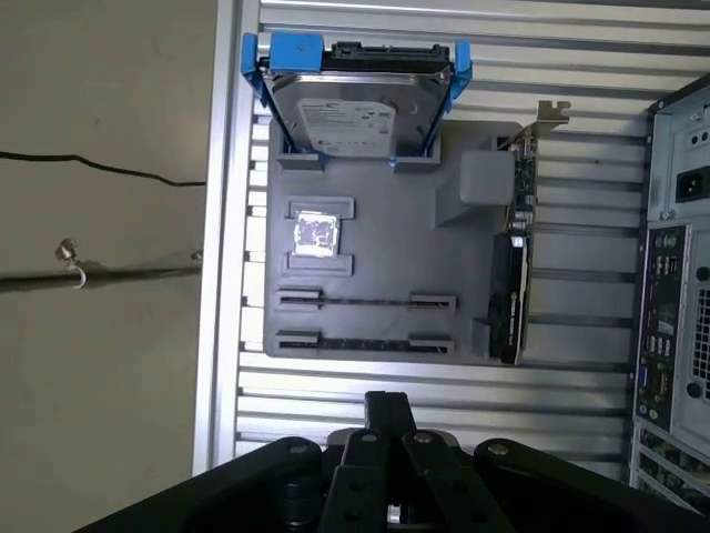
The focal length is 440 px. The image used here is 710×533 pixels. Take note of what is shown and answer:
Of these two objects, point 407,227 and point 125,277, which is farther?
point 125,277

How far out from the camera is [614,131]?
37.4 cm

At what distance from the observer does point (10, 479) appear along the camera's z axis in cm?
120.9

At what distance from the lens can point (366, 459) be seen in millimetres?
101

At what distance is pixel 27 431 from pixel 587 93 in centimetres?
151.4

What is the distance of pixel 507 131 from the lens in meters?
0.37

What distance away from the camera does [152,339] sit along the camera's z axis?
119.3 centimetres

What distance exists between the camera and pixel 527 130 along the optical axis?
0.27 meters

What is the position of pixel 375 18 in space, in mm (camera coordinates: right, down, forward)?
(17, -219, 376)

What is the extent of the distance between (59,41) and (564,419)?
146.4cm

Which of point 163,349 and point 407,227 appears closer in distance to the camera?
point 407,227

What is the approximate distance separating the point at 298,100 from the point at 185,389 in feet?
3.67

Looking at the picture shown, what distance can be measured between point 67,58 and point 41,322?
2.373 ft

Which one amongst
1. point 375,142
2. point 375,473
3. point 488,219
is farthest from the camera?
point 488,219

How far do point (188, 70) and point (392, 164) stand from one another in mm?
1031

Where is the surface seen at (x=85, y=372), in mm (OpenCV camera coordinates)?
(-746, 280, 1201)

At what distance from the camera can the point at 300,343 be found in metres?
0.36

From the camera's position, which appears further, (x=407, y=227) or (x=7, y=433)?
(x=7, y=433)

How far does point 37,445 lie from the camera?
3.958 ft

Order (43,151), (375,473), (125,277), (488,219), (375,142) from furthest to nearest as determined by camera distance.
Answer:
1. (43,151)
2. (125,277)
3. (488,219)
4. (375,142)
5. (375,473)

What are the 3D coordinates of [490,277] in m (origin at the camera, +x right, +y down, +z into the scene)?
(0.106, 0.005, 0.345)

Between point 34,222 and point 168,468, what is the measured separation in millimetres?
770

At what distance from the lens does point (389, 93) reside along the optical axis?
240mm
